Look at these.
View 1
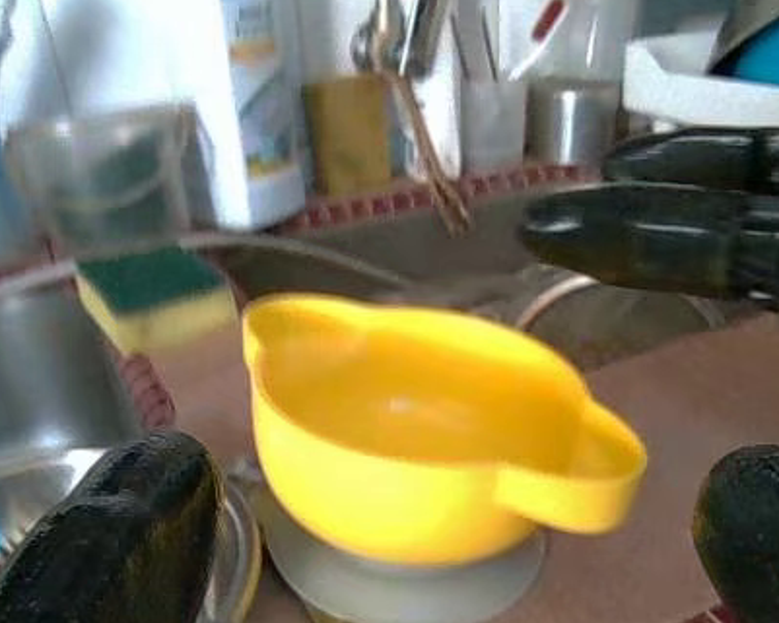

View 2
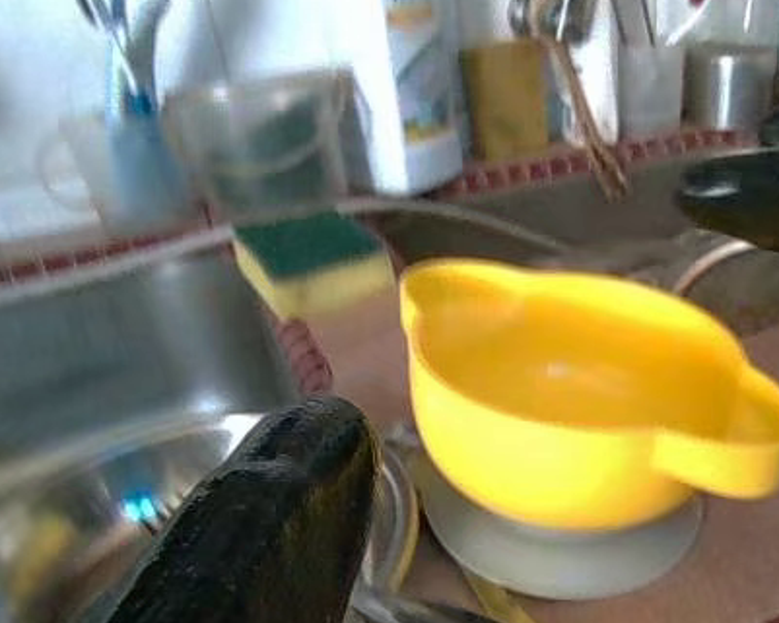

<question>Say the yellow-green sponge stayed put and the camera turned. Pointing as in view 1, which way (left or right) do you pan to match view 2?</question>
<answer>left</answer>
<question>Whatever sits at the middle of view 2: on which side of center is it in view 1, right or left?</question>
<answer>left</answer>
